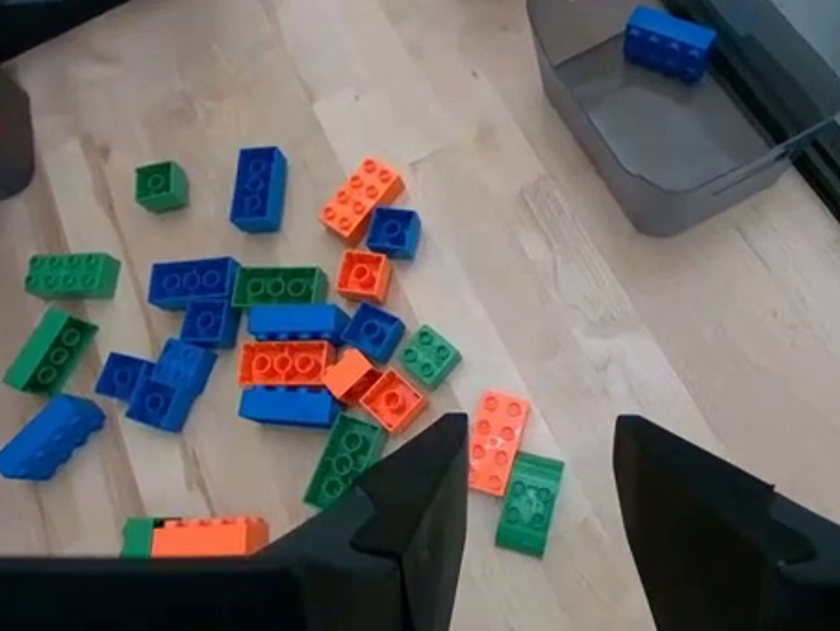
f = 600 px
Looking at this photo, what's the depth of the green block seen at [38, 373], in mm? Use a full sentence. The distance from the camera to the green block seen at [38, 373] is 437 mm.
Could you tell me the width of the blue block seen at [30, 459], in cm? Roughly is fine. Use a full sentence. To grasp the blue block seen at [30, 459], the gripper must open about 4 cm.
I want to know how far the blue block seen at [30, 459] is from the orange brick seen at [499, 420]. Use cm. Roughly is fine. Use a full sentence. A string stretched from the blue block seen at [30, 459] to the orange brick seen at [499, 420] would measure 33 cm.
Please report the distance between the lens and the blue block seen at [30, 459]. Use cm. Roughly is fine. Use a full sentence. In this image, the depth of the blue block seen at [30, 459] is roughly 41 cm.
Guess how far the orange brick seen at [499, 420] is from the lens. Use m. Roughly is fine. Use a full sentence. Along the camera's viewing axis, the orange brick seen at [499, 420] is 0.40 m out.
